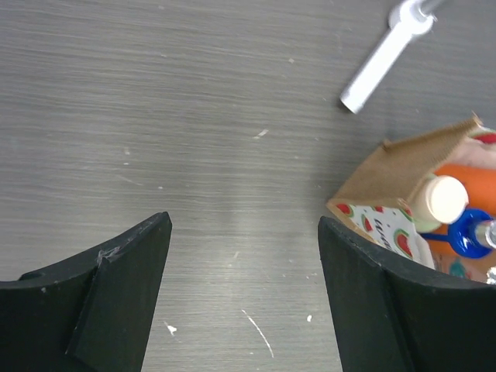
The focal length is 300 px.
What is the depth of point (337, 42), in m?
0.468
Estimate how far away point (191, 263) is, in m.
0.412
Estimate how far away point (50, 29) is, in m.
0.411
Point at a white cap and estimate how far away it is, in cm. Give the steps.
Position in the image: (442, 201)
Opposite edges: (429, 221), (455, 179)
Size in pixels = √((455 − 429)² + (221 − 179)²) = 49 px
Physical size ≈ 4.9 cm
Depth = focal length × physical size ÷ size in pixels = 300 × 4.9 ÷ 49 = 30.0 cm
